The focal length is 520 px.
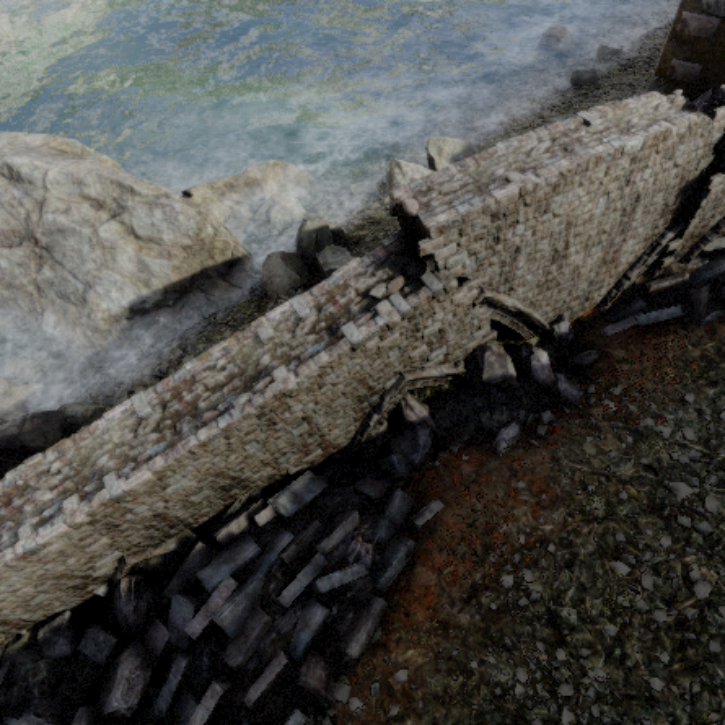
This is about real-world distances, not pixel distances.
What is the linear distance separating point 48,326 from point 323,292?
812cm

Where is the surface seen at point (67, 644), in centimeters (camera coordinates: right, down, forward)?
(-340, 330, 609)

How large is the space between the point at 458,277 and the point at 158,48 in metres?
20.2

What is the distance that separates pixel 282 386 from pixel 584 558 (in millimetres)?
4095

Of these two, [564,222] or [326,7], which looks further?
[326,7]

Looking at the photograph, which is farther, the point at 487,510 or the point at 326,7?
the point at 326,7

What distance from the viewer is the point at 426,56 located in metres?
19.8

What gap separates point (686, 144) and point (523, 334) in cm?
309

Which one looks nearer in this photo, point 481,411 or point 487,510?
point 487,510

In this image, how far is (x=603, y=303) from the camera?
26.5 feet

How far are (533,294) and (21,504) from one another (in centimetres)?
652

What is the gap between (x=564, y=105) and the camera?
46.8 feet

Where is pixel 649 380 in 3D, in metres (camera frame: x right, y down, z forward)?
(4.12, 0.27, 7.14)

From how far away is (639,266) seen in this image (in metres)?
7.77

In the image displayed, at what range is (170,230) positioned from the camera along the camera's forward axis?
35.7ft

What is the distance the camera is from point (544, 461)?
6.75 meters

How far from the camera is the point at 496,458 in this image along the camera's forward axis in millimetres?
6940

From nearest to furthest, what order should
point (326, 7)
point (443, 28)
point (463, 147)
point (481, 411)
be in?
point (481, 411), point (463, 147), point (443, 28), point (326, 7)

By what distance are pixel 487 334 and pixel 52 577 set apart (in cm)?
605

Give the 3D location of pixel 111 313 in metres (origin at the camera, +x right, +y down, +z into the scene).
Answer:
(-4.97, -0.91, 11.06)

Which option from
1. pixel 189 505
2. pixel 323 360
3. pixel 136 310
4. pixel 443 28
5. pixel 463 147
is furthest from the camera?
pixel 443 28

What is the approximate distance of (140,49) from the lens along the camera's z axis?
21.4 m

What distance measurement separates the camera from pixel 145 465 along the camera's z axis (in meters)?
5.47
